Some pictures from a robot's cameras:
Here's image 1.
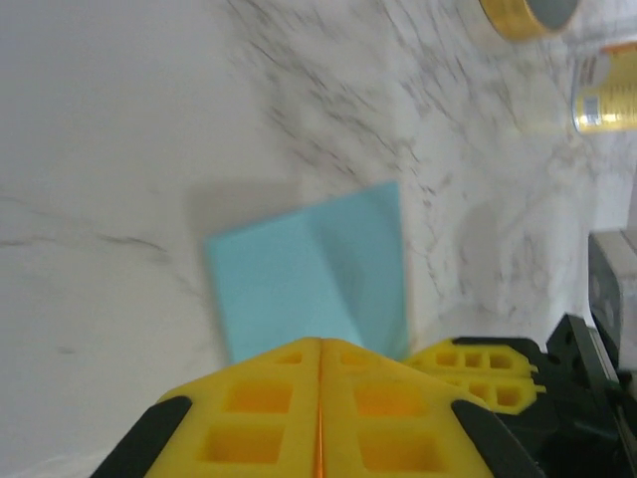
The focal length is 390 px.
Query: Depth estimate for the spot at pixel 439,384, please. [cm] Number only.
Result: 6.8
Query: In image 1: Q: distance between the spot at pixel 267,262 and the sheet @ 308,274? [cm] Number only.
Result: 2.0
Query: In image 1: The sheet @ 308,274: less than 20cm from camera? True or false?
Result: True.
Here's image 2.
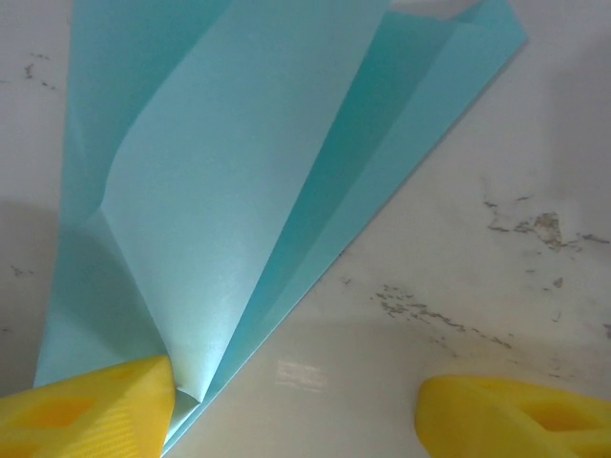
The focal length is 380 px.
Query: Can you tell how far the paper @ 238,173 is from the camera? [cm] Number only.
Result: 7.7
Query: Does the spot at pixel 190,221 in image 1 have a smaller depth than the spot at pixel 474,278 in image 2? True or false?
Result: False.
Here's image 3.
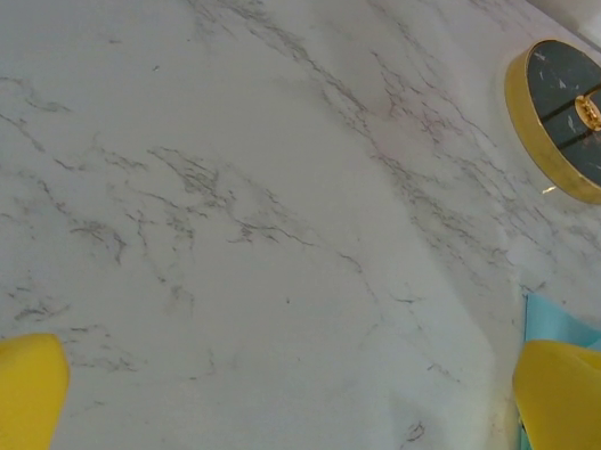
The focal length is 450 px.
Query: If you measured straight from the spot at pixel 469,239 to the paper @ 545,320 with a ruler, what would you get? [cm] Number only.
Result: 7.8
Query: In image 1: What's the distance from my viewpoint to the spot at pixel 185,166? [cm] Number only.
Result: 11.1
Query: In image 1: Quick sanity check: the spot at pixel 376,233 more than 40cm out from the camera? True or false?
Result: False.
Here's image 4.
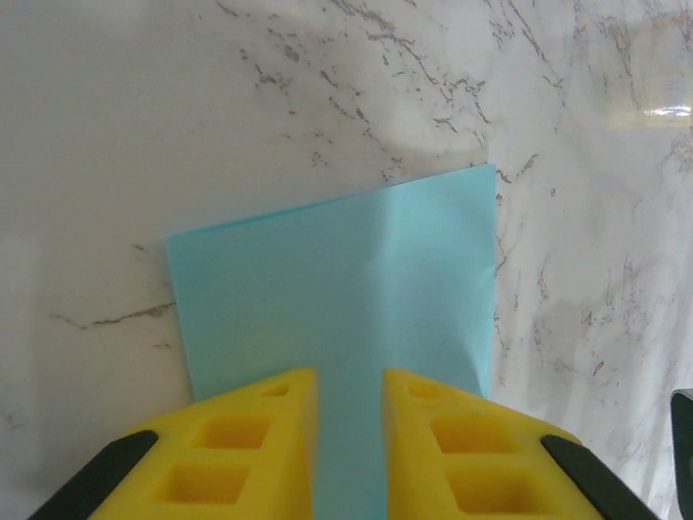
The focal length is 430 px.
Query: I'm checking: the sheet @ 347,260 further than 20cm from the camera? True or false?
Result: False.
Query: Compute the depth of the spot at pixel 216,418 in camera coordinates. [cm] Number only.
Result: 7.0
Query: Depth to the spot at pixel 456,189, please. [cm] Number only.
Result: 11.6
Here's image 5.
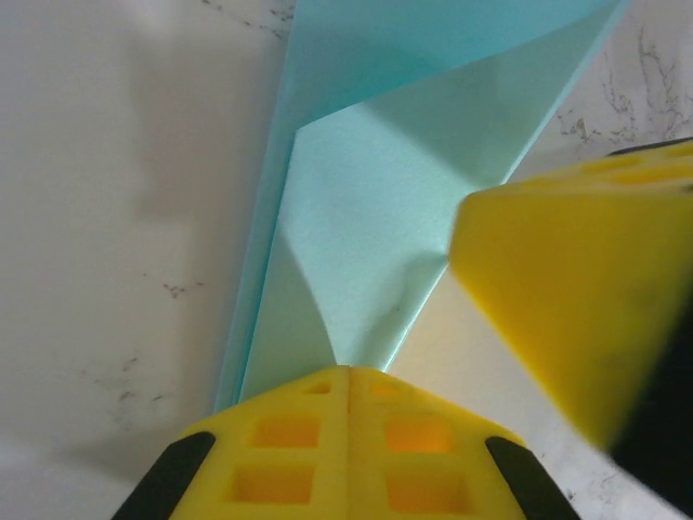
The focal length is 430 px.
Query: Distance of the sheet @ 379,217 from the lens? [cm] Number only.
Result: 9.2
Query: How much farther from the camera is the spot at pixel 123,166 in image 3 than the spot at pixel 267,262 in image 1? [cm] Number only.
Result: 8.1
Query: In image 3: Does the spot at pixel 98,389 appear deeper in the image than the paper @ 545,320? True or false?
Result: False.
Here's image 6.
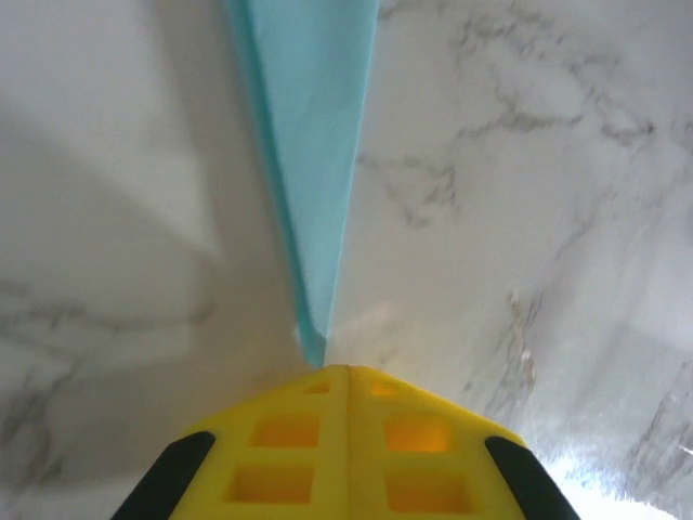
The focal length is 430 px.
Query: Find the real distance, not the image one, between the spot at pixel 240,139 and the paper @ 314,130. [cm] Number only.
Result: 1.5
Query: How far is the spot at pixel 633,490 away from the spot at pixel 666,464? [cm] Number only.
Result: 2.5
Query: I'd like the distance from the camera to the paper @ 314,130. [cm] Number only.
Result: 8.1
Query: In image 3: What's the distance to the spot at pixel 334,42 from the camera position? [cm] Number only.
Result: 31.1
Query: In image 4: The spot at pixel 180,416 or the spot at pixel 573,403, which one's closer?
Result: spot at pixel 180,416
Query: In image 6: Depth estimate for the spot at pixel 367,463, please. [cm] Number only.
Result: 5.7
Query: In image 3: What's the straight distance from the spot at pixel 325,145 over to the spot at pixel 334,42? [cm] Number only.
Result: 8.6
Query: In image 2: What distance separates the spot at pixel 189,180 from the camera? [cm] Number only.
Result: 7.9
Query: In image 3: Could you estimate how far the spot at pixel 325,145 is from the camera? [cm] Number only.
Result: 27.6
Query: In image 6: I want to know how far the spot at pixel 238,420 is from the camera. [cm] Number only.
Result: 6.7
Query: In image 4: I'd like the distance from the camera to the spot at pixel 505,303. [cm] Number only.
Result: 14.7
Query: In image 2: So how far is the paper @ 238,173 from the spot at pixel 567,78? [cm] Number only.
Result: 6.5
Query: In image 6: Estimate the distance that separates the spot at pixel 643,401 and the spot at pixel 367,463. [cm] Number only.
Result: 15.9
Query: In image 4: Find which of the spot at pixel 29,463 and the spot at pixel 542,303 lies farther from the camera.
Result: spot at pixel 542,303
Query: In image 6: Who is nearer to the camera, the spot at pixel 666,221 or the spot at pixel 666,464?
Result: spot at pixel 666,221
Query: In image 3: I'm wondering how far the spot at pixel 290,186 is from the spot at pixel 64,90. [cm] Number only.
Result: 12.6
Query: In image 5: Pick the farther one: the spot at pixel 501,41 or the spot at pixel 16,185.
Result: spot at pixel 501,41
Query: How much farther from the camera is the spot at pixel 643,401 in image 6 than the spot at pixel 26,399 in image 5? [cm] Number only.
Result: 10.0
